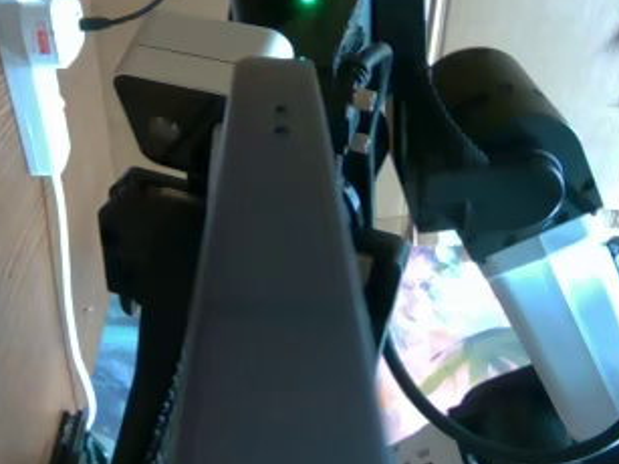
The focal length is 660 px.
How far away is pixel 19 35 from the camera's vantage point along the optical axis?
0.463 m

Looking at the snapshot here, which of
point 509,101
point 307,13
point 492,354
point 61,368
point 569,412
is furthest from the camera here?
point 492,354

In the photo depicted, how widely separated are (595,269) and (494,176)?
91mm

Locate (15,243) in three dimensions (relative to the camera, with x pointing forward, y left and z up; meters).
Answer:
(0.489, 0.231, -0.008)

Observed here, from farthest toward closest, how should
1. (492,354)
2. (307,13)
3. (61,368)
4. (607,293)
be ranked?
1. (492,354)
2. (61,368)
3. (607,293)
4. (307,13)

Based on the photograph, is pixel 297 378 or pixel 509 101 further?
pixel 509 101

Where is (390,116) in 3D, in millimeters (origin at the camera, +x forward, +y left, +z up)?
(275, -32, 47)

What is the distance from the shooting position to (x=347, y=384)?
0.061 metres

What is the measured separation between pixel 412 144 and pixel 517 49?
2.325 ft

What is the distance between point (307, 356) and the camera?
6.4 cm

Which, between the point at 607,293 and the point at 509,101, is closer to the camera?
the point at 509,101

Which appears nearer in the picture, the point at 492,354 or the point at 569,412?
the point at 569,412

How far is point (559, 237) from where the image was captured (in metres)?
0.307

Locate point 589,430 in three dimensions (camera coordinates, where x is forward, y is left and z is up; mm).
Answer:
(386, -155, -112)

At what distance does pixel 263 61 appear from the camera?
0.415ft

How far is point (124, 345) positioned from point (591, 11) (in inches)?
32.85

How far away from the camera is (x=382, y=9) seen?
249mm

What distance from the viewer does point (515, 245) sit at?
306 millimetres

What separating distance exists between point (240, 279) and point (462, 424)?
394 millimetres

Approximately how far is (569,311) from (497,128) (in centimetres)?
11.7

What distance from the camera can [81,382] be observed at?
0.659 m

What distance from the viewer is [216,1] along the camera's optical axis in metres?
0.830

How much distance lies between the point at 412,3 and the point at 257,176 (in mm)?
180
